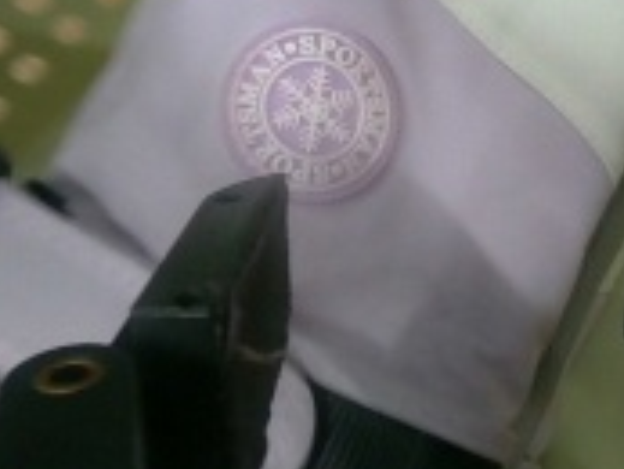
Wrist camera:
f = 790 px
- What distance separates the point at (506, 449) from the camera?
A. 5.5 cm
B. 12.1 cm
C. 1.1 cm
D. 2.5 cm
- B. 12.1 cm
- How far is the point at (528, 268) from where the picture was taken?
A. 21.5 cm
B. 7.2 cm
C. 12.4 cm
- C. 12.4 cm
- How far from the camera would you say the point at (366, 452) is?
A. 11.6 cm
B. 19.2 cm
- A. 11.6 cm
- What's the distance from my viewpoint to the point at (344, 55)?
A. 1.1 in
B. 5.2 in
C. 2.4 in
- B. 5.2 in
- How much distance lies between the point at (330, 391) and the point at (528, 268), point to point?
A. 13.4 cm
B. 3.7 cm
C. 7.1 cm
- B. 3.7 cm
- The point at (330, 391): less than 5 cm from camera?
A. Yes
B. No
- B. No
